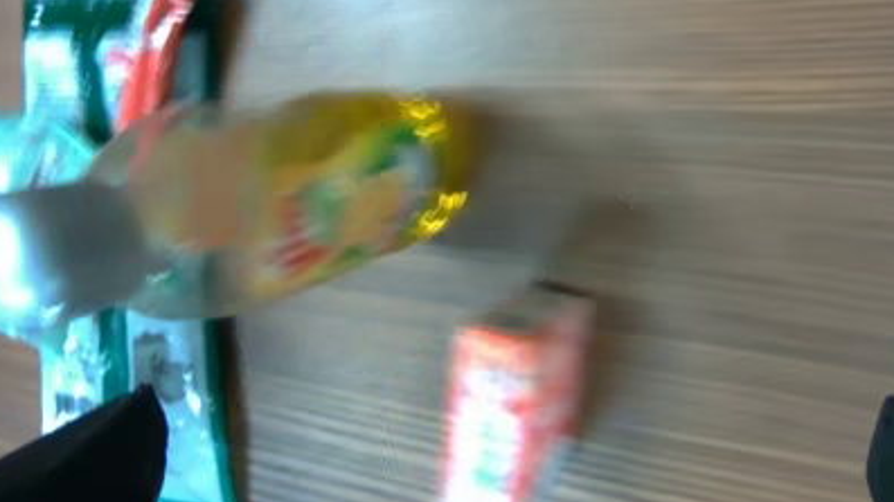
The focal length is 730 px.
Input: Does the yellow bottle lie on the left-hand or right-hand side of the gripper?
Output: left
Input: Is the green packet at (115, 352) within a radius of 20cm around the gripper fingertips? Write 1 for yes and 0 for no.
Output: 0
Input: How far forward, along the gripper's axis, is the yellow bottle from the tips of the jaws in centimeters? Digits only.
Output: 11.1
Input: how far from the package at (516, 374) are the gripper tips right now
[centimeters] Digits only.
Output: 13.8
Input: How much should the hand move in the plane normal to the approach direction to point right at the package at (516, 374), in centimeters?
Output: left 0.1, down 8.5
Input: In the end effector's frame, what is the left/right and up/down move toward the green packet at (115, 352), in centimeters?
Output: left 21.1, down 17.6
